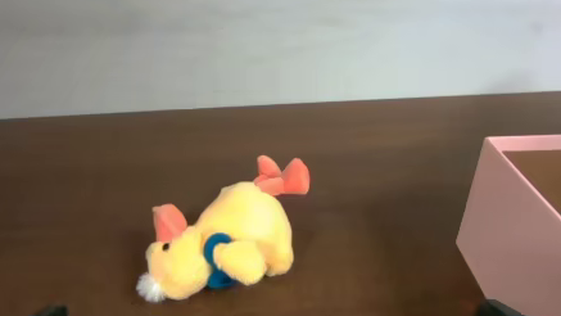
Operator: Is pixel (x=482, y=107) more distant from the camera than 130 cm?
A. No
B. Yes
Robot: A
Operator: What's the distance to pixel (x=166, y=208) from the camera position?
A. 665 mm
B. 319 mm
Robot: B
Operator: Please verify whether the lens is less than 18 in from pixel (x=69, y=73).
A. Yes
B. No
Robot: B
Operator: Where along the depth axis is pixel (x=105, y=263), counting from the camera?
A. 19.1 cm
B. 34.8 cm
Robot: B
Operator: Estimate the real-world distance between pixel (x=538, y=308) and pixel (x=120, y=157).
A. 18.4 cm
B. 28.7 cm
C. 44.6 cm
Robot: C
